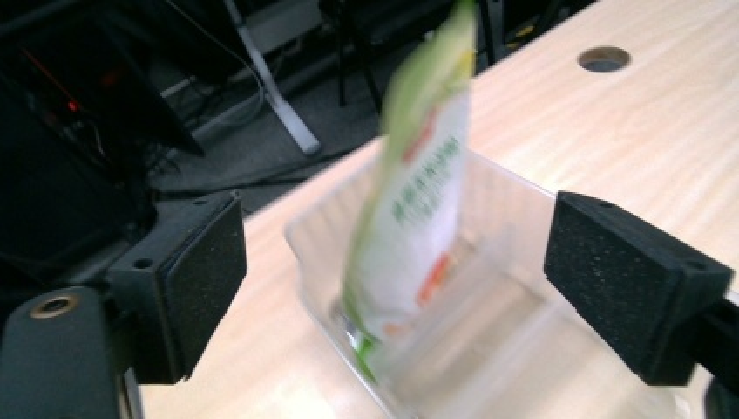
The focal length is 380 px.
depth of the spot at pixel column 424, row 404: 24.5 cm
farther item, the spot at pixel column 255, row 294 vs the spot at pixel column 598, row 39: The spot at pixel column 598, row 39
Euclidean distance the spot at pixel column 298, row 219 to the spot at pixel column 255, row 294: 11.3 cm
measured depth of the spot at pixel column 271, row 96: 160.3 cm
